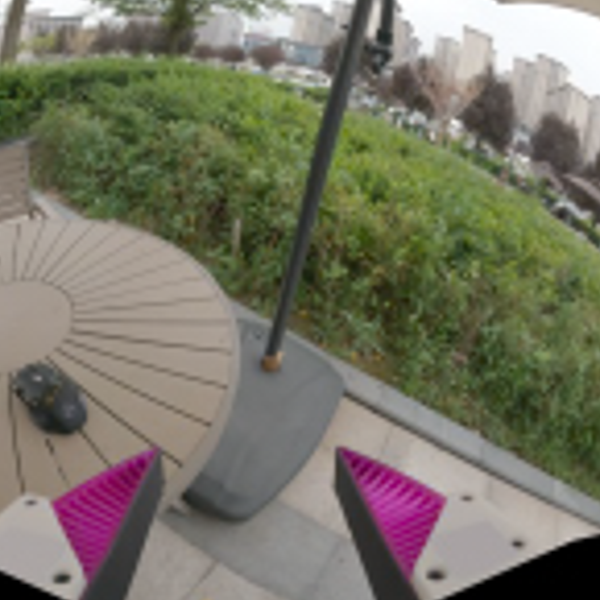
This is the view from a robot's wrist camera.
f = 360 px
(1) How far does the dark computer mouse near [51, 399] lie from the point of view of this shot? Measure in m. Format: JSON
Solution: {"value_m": 0.36}
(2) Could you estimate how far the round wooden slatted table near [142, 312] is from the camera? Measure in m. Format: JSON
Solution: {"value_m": 0.59}
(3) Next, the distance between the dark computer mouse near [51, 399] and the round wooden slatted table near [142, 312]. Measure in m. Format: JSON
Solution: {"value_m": 0.25}
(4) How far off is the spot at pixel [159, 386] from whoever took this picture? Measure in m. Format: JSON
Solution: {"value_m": 0.48}
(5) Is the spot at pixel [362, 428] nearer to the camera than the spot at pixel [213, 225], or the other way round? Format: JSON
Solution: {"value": "spot at pixel [362, 428]"}
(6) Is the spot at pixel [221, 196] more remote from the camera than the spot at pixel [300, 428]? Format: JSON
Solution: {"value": true}
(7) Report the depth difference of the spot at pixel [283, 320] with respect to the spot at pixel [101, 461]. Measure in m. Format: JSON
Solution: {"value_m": 0.93}
